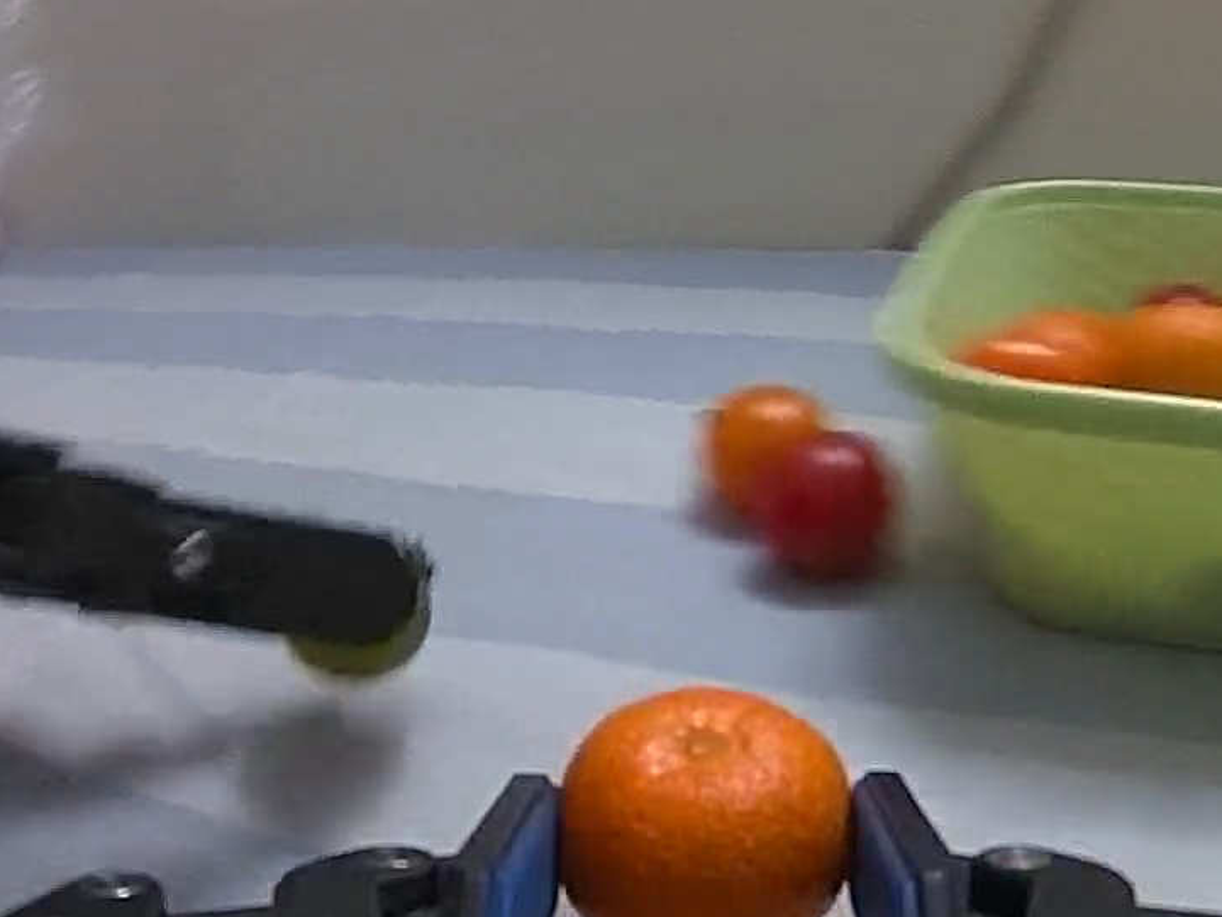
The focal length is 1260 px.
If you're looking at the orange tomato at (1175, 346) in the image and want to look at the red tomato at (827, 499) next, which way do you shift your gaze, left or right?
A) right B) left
B
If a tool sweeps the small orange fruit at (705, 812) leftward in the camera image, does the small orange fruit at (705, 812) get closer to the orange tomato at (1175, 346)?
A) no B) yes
A
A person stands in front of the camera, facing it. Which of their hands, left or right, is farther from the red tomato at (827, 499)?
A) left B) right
B
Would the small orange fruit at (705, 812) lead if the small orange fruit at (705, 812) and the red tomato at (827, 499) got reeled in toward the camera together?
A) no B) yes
B
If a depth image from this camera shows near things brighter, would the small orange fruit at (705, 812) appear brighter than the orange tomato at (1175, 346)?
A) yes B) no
A
